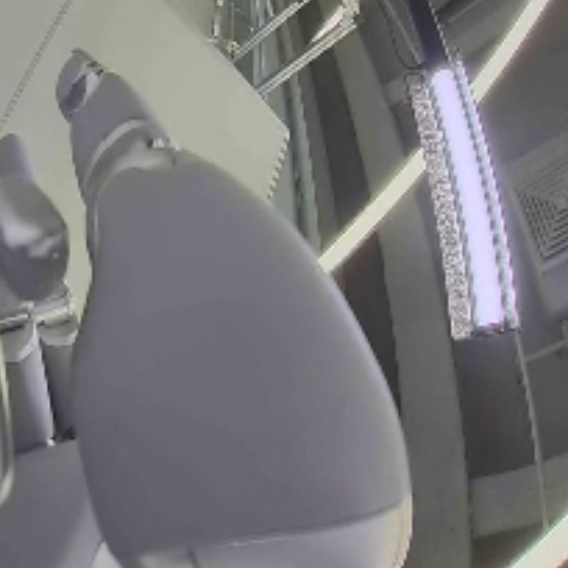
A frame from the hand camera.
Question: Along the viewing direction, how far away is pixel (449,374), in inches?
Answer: Relative to the camera, pixel (449,374) sits at a depth of 91.5in.

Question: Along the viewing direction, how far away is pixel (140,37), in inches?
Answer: Relative to the camera, pixel (140,37) sits at a depth of 44.5in.

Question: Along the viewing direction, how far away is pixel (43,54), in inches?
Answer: Relative to the camera, pixel (43,54) sits at a depth of 36.6in.

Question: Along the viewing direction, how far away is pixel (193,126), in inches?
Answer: Relative to the camera, pixel (193,126) sits at a depth of 52.1in.

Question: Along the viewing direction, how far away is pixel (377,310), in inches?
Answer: Relative to the camera, pixel (377,310) sits at a depth of 105.1in.

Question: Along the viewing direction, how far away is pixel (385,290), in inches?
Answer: Relative to the camera, pixel (385,290) sits at a depth of 108.6in.

